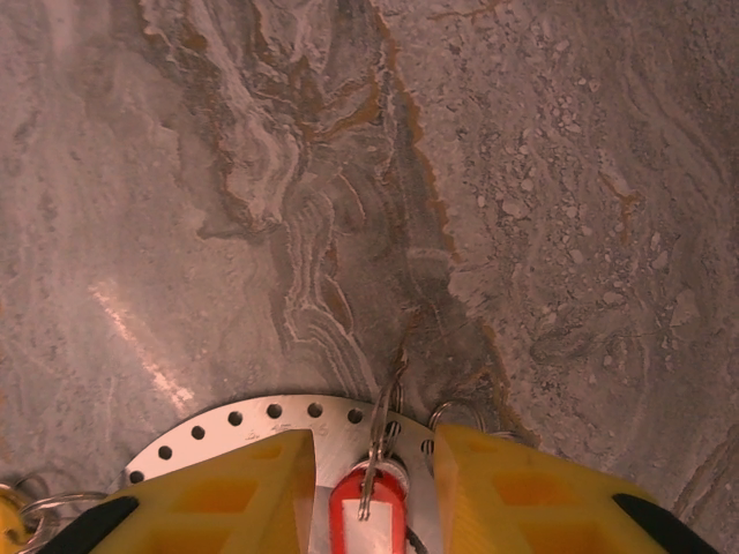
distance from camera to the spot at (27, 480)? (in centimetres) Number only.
13.2
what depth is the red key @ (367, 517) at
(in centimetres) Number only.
12.5
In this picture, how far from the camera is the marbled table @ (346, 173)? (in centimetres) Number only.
12.4
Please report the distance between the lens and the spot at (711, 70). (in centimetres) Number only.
12.2
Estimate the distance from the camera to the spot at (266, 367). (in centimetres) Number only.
12.9
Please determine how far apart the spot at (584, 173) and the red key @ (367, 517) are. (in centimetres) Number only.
11.3
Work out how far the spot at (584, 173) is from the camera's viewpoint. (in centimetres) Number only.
12.5
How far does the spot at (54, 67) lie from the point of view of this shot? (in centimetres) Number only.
12.1
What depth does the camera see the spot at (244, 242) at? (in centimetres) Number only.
12.6
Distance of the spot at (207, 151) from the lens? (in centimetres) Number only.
12.4
